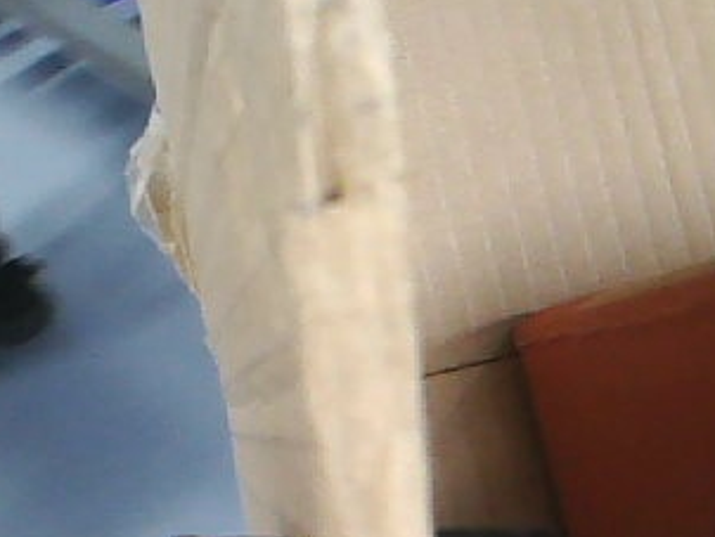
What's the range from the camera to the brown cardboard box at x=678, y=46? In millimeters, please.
300 mm.
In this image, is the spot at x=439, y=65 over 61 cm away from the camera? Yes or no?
No.
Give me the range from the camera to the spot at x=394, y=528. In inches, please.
3.3 in.
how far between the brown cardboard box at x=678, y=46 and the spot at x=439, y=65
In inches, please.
2.5 in.
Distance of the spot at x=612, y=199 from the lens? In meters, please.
0.294 m.
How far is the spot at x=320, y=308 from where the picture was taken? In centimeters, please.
8.4 cm.
